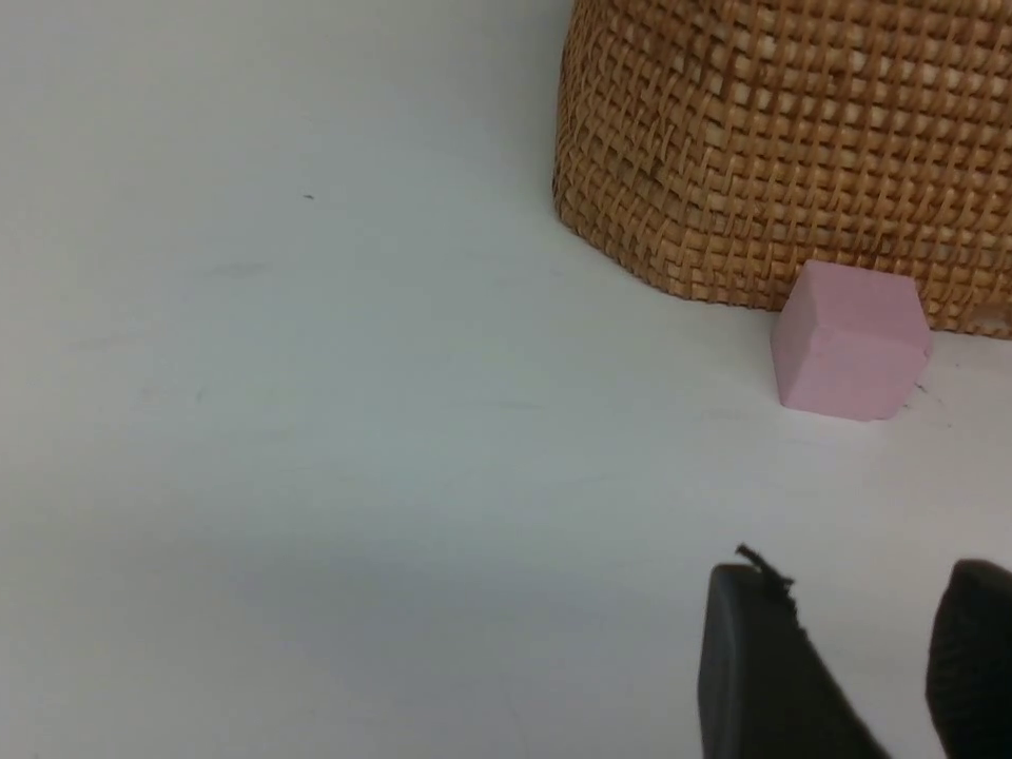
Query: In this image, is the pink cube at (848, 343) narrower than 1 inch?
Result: No
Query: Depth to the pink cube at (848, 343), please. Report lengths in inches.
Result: 11.3
